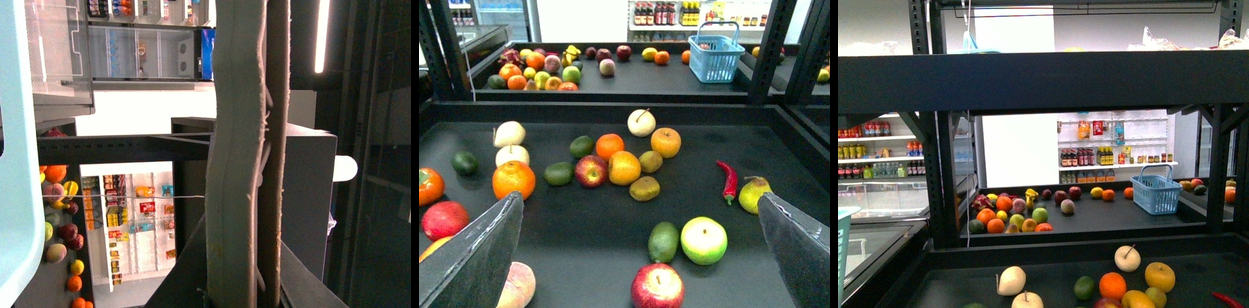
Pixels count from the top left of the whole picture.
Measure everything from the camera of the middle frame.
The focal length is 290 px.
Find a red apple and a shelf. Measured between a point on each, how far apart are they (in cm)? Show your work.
Red apple: pixel (657, 287), depth: about 43.5 cm
Shelf: pixel (788, 149), depth: about 86.2 cm
Offset in the image plane: about 49.8 cm
Depth offset = 86.2 - 43.5 = 42.7 cm
Total distance = sqrt(offset in the image plane^2 + depth offset^2) = sqrt(49.8^2 + 42.7^2) = 65.6 cm
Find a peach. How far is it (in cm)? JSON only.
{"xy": [517, 285], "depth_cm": 44.2}
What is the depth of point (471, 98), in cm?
103.4
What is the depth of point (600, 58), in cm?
160.9
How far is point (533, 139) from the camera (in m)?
0.910
